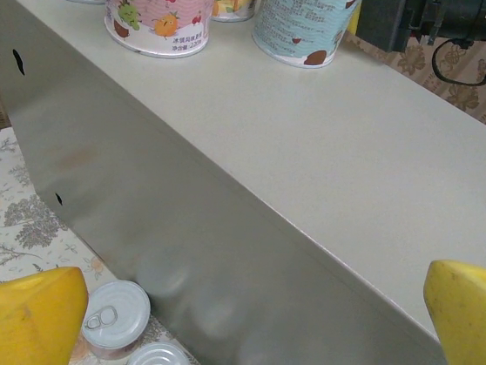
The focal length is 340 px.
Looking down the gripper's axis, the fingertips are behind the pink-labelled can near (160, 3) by 0.16 m.
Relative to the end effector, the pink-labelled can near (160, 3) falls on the left.
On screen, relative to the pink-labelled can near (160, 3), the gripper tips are lower.
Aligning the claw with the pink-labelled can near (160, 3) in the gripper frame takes 0.06 m left and 0.07 m up.
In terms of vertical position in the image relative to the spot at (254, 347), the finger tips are further up.
